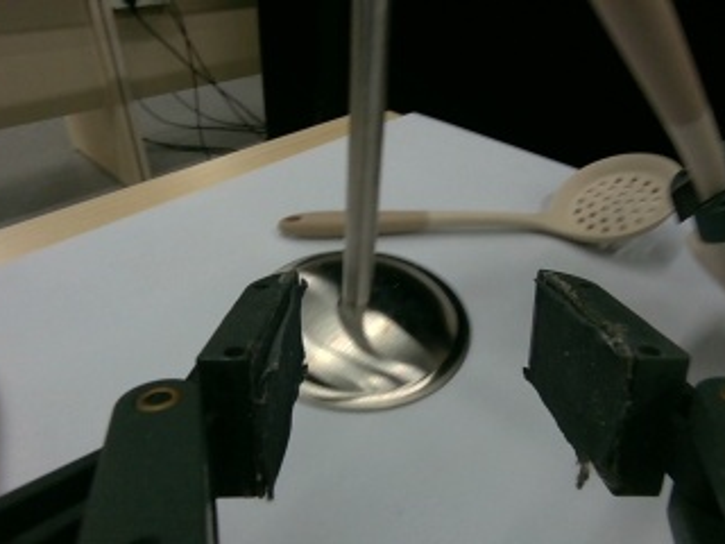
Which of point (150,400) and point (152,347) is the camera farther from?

point (152,347)

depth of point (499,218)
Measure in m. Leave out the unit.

0.403

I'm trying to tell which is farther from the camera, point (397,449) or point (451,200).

point (451,200)

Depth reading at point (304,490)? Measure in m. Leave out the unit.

0.227

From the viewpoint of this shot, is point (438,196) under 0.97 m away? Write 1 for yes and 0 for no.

1

